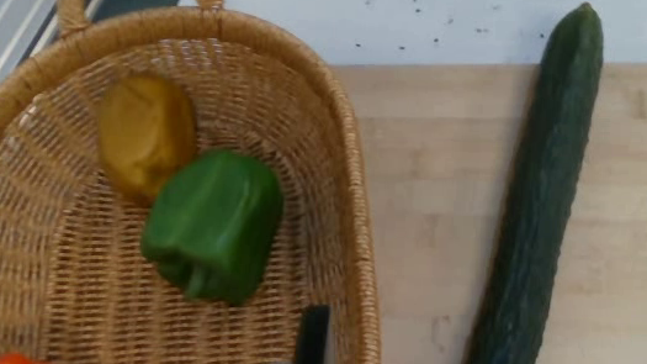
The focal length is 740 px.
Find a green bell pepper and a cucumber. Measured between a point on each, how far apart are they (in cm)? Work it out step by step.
Green bell pepper: pixel (213, 217), depth: about 41.8 cm
Cucumber: pixel (500, 353), depth: about 39.3 cm
Gap in the image plane: about 17.1 cm
Depth gap = 41.8 - 39.3 = 2.5 cm
Straight-line distance = sqrt(gap in the image plane^2 + depth gap^2) = sqrt(17.1^2 + 2.5^2) = 17.3 cm
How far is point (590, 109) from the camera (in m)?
0.463
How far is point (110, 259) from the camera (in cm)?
49.1
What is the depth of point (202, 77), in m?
0.523
